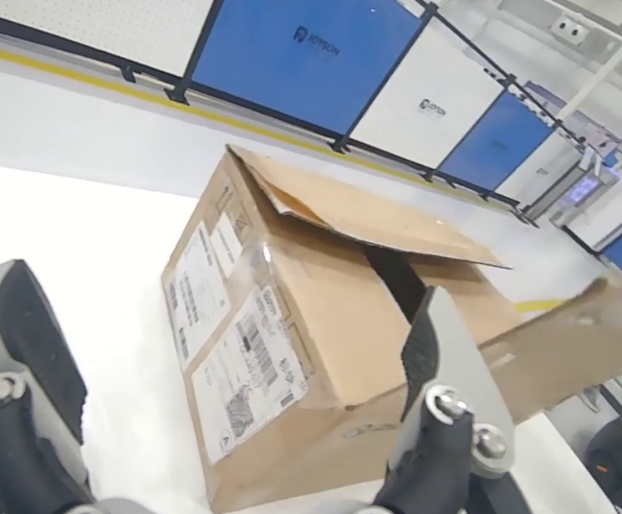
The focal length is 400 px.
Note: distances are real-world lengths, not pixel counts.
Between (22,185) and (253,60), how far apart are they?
98.69 inches

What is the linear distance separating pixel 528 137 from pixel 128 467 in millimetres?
5382

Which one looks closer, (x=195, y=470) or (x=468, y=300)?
(x=195, y=470)

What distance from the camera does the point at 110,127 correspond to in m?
1.721

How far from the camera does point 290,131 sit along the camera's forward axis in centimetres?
320.6

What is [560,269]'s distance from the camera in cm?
478.1

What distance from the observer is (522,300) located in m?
3.186

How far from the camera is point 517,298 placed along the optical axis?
3.149 m

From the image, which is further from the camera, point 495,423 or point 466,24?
point 466,24

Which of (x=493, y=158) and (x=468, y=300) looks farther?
(x=493, y=158)

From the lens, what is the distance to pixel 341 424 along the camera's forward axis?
21.5cm

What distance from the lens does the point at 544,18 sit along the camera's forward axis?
5732 millimetres

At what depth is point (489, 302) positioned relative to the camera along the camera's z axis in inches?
16.63

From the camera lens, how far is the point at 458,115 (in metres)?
3.984

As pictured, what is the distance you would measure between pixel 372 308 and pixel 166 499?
19.7cm

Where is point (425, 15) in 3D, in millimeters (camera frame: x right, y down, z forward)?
(791, -1697, 3006)

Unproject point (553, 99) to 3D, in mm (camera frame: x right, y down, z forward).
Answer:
(3112, -2038, 5746)

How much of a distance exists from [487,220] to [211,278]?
462.5 centimetres

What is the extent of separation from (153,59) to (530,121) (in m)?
3.948

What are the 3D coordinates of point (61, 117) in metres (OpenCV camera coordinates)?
(-1.060, -0.609, 1.554)

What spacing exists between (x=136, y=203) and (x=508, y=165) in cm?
534.2

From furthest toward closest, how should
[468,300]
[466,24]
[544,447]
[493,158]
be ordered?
[466,24]
[493,158]
[544,447]
[468,300]

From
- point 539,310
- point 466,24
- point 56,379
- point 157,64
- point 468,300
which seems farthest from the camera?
point 466,24
